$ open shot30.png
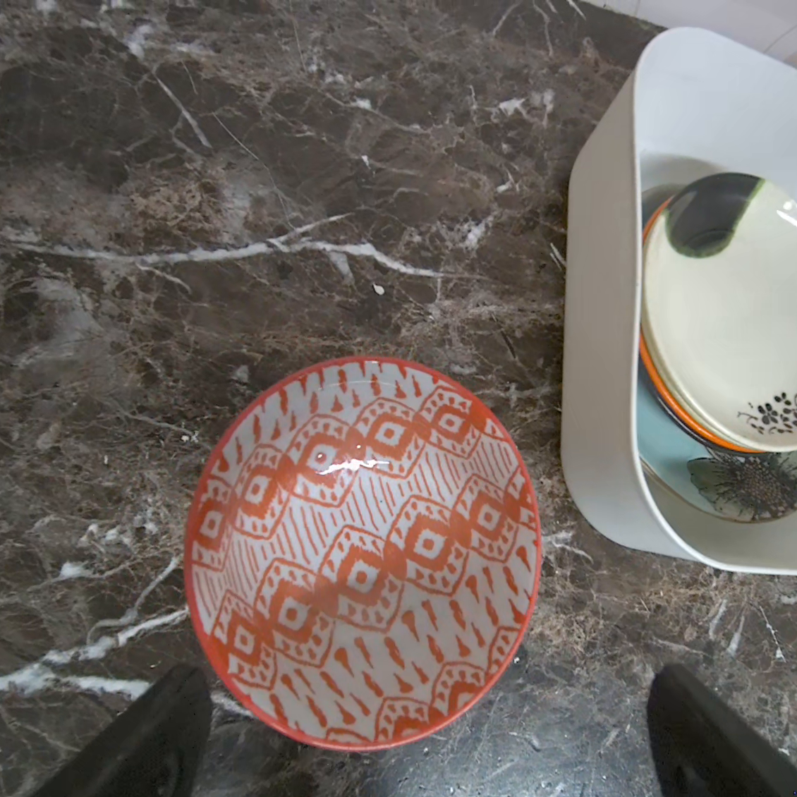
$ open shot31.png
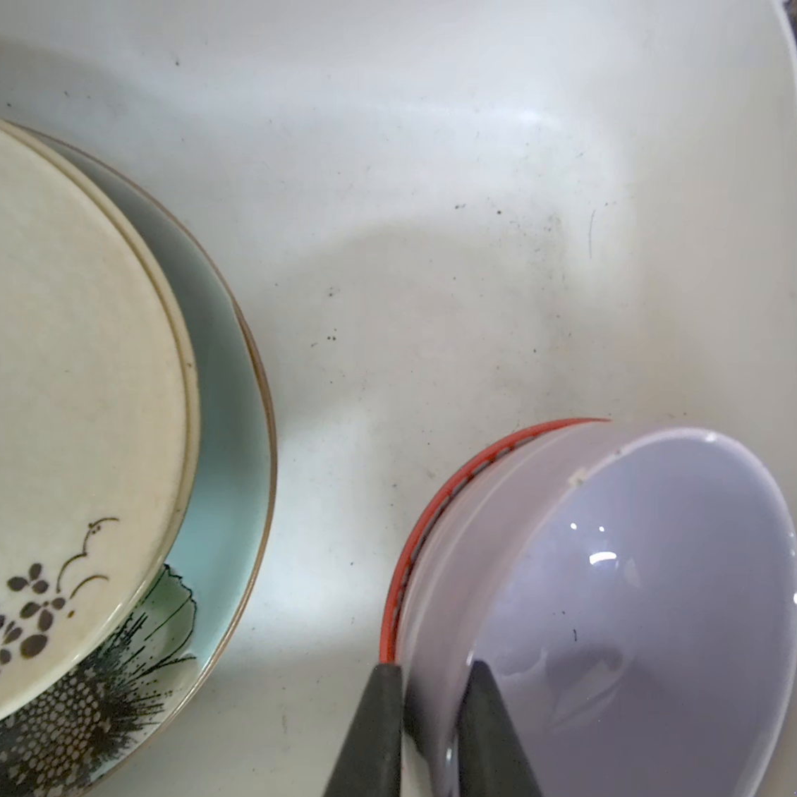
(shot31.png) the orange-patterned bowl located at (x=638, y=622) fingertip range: 8.1 centimetres
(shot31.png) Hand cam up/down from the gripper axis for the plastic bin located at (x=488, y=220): up
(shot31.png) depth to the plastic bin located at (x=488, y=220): 19.1 centimetres
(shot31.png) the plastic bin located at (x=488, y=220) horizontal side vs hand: right
